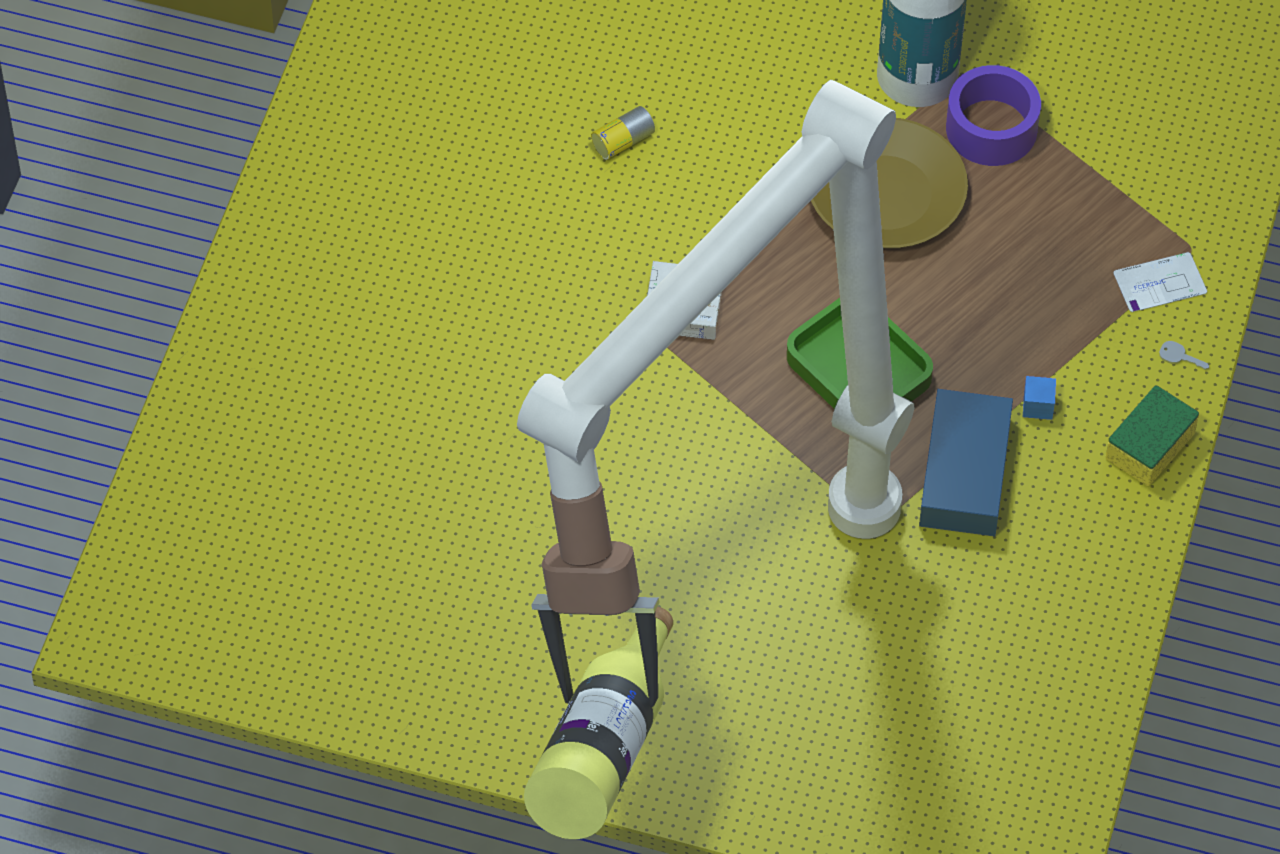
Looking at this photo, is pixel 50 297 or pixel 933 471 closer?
pixel 933 471

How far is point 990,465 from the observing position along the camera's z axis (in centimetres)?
456.5

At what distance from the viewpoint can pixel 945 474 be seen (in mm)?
4559

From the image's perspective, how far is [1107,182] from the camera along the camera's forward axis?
480.4 cm

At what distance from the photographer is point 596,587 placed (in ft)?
13.082

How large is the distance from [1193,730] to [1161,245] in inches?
28.15

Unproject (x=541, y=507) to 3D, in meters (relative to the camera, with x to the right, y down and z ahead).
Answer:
(-0.100, 0.082, 4.582)

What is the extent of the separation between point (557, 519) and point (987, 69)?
3.493 ft

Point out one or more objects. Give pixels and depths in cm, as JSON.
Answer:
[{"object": "cube", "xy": [1039, 397], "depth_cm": 462.0}, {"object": "box", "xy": [966, 462], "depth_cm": 456.7}]

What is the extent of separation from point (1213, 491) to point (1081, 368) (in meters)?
0.763

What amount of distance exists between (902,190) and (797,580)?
492 millimetres

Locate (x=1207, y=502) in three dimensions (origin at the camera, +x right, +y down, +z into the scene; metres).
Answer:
(0.676, 0.090, 5.385)

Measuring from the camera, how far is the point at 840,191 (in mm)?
3959

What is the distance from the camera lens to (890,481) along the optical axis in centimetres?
456.0

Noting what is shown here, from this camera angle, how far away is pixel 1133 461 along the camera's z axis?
180.42 inches

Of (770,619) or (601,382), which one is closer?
(601,382)

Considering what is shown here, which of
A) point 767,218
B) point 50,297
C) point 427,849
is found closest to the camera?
point 767,218

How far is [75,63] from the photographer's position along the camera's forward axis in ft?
18.776
